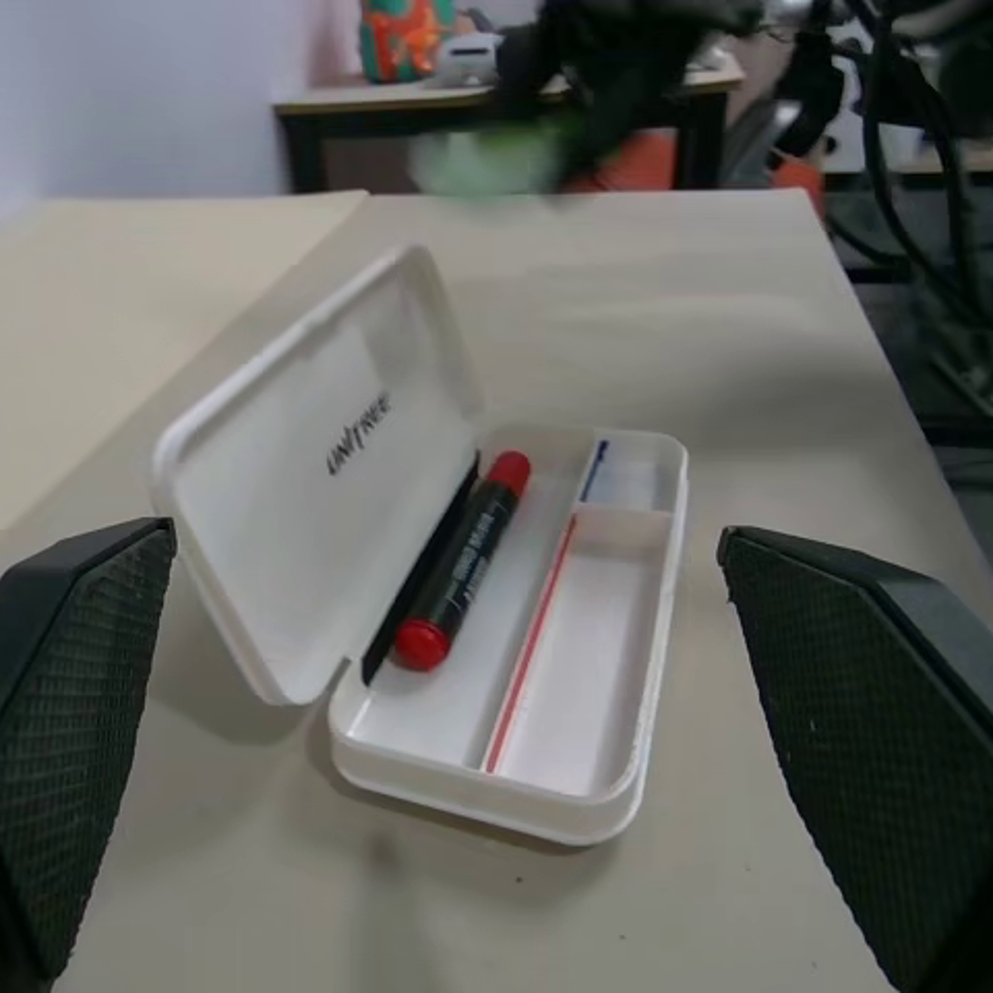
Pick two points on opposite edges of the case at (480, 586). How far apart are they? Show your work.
True size: about 14.0 cm
Opposite edges: (218, 387), (653, 717)
Apparent size = sqrt((653 - 218)^2 + (717 - 387)^2) = 546 px
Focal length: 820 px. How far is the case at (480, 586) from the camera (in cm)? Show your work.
Distance from the camera = focal length * true size / apparent size = 820 * 14.0 / 546 = 21.0 cm
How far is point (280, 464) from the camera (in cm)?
21.8
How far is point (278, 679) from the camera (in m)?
0.200
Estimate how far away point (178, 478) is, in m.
0.182
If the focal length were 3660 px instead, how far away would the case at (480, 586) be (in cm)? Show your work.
Distance from the camera = focal length * true size / apparent size = 3660 * 14.0 / 546 = 93.8 cm
